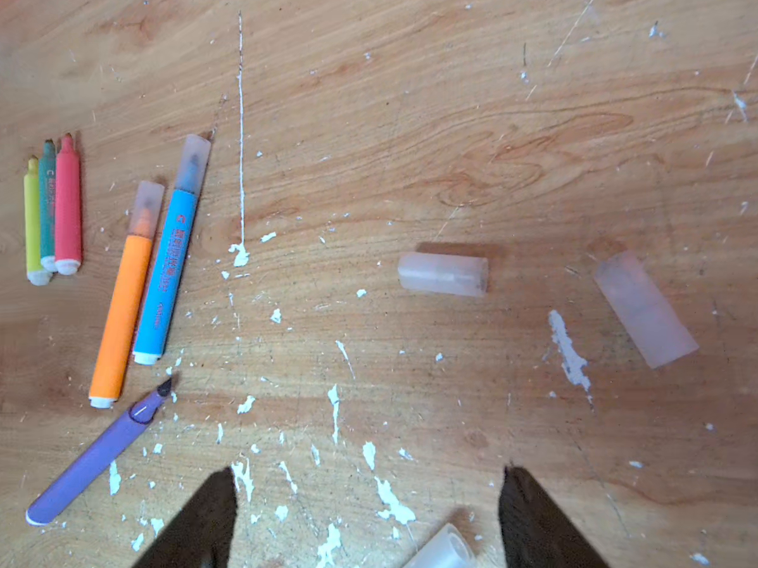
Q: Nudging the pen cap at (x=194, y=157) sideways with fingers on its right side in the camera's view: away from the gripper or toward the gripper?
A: away from the gripper
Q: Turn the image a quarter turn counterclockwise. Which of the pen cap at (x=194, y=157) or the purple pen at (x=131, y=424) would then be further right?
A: the purple pen
